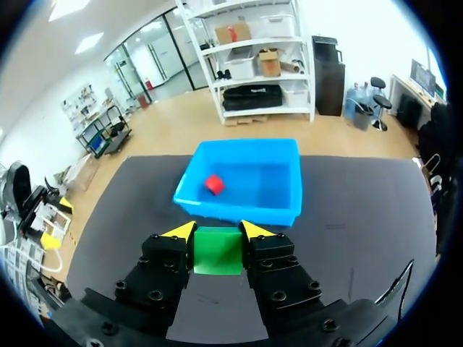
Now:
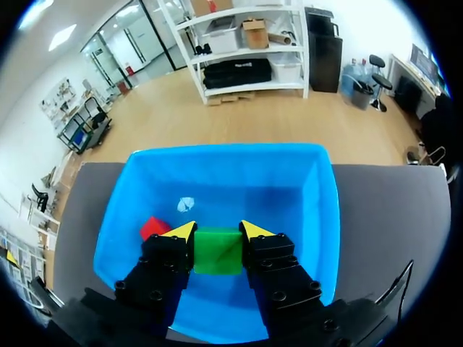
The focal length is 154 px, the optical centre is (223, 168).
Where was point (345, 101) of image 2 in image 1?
[348, 123]
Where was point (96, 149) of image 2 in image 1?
[115, 155]
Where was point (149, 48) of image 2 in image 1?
[170, 65]
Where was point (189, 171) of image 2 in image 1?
[235, 154]
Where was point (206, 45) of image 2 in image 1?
[227, 70]
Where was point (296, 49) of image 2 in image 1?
[304, 77]
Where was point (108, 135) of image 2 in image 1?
[127, 144]
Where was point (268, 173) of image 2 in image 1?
[274, 155]
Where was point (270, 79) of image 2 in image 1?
[281, 104]
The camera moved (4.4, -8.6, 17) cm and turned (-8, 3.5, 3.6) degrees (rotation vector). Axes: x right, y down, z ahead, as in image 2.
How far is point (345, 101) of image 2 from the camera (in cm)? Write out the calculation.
In image 1: (348, 123)
Lens distortion: too large to triangulate
Depth by eye: about 113.4 cm
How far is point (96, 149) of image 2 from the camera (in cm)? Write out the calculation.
In image 1: (115, 155)
Lens distortion: too large to triangulate
Depth by eye: about 194.0 cm
